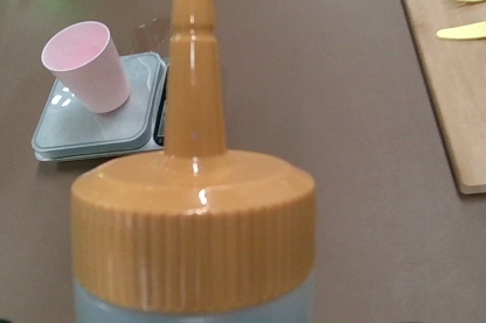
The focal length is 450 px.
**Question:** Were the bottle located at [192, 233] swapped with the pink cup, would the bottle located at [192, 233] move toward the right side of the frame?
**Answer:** No.

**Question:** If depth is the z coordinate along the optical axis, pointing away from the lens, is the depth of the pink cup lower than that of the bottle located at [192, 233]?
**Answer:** No.

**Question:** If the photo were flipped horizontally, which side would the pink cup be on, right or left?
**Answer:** Right.

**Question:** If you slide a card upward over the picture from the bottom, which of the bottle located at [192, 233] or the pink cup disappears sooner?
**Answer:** The bottle.

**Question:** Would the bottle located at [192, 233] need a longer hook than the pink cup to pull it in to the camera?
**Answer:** No.

